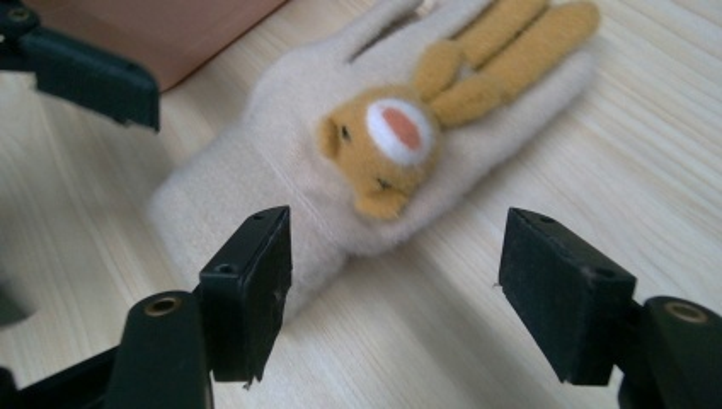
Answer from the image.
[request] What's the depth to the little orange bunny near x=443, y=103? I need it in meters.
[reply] Roughly 0.138m.
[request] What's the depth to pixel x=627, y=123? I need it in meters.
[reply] Roughly 0.154m.
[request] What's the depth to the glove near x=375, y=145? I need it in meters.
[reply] Roughly 0.117m.
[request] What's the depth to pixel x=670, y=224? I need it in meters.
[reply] Roughly 0.138m.
